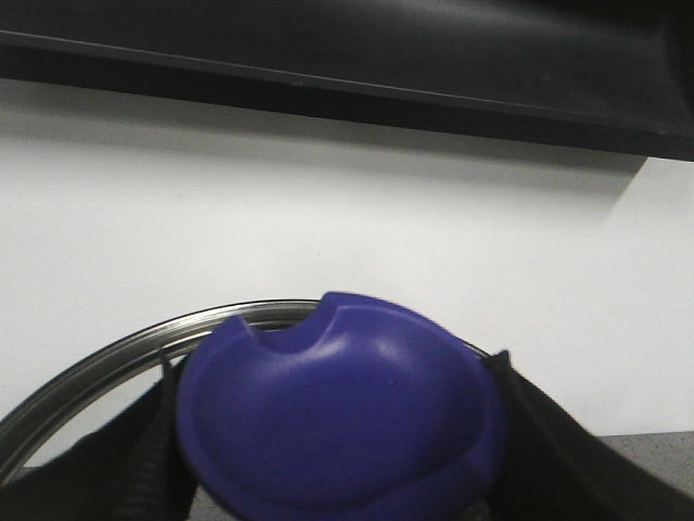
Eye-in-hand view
How far away does the surface at (607, 328) sit from the point where this was shot in cm? Just the number.
50.1
If I drew a straight line from the surface at (631, 344) to the surface at (607, 328), how long would it be in cm? Just the number.
3.6
Compare the surface at (418, 344) with the surface at (631, 344): which one is closer to the camera?
surface at (418, 344)
Of the two, the surface at (529, 350) and the surface at (350, 160), which is closest to the camera?
surface at (350, 160)
How far away from the viewer does the surface at (260, 297) sit in cm? Just the number.
41.0
Report the depth value at the surface at (536, 461). Give it in cm. Just the number.
8.4
